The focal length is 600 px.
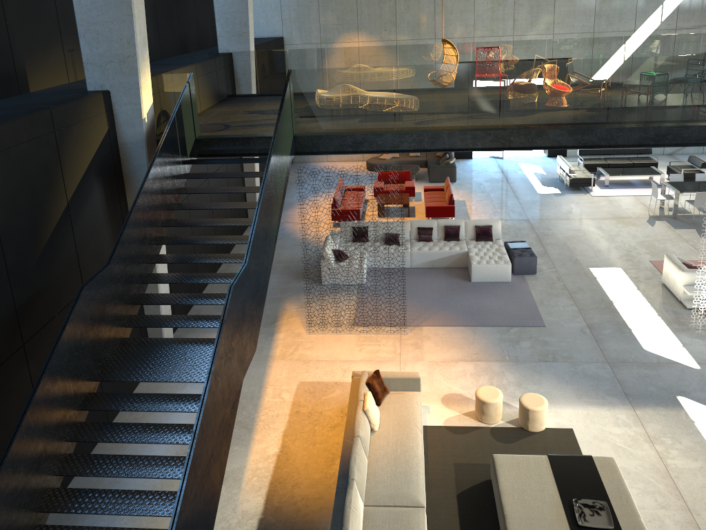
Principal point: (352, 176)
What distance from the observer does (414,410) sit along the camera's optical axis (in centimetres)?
859

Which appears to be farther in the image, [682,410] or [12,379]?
[682,410]

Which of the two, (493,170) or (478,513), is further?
(493,170)

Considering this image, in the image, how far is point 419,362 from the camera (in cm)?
1040

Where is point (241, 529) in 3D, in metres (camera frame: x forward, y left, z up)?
(7.24, 1.33, -4.22)

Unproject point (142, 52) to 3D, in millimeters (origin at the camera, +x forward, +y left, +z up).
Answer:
(9309, 3241, 1902)

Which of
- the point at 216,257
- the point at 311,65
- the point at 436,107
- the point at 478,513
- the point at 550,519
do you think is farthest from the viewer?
the point at 311,65

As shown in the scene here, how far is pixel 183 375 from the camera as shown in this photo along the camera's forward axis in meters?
7.03

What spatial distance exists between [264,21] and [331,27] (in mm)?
2529

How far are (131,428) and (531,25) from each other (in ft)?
63.1

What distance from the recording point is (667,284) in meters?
12.5

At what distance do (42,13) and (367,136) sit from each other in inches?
224

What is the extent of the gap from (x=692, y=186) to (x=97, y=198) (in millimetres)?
15030

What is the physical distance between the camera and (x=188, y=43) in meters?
16.4

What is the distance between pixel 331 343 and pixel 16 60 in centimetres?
701

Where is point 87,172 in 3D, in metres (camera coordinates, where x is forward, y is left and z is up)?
(8.65, 3.80, 0.06)

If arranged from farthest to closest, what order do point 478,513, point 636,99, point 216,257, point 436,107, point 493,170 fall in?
point 493,170 → point 436,107 → point 636,99 → point 216,257 → point 478,513

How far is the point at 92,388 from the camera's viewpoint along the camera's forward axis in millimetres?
6999

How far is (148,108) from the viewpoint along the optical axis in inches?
378

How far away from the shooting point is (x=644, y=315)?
455 inches

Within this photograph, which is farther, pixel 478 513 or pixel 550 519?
pixel 478 513

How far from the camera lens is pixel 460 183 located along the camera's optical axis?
66.3 feet

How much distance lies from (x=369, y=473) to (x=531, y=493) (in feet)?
6.31
